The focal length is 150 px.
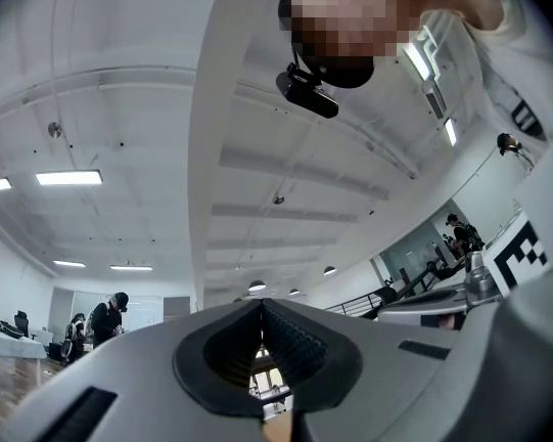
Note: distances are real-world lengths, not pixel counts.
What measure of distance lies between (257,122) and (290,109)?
0.556 metres

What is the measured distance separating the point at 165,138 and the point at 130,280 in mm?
4848

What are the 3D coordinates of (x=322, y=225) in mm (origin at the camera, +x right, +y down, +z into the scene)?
(1600, 154, 5328)

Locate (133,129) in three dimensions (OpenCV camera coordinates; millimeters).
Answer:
(-2075, -1397, 1560)

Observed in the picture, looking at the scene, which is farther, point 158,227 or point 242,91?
point 158,227

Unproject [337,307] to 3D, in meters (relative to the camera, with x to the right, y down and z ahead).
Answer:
(2.867, 3.916, 6.361)

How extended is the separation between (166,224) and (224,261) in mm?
2537

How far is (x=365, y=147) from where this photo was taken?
2.784 metres

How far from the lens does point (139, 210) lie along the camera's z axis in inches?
106.61

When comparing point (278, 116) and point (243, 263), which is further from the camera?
point (243, 263)

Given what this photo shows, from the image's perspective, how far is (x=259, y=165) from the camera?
2.764 meters

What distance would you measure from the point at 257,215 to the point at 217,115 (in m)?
3.152

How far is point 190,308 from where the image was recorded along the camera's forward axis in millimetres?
4260

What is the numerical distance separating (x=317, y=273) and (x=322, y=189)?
194.85 inches

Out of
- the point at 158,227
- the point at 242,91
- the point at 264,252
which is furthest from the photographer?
the point at 264,252

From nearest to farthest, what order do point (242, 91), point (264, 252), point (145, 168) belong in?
1. point (242, 91)
2. point (145, 168)
3. point (264, 252)

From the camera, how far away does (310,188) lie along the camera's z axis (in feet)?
12.448

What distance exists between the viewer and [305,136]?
2.601m

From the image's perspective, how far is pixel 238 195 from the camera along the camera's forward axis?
335.7 centimetres

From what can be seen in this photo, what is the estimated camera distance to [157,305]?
12.274 ft

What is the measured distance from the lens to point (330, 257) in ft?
22.852

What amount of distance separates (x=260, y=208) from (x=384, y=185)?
4057 mm

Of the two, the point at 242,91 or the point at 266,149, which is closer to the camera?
the point at 242,91
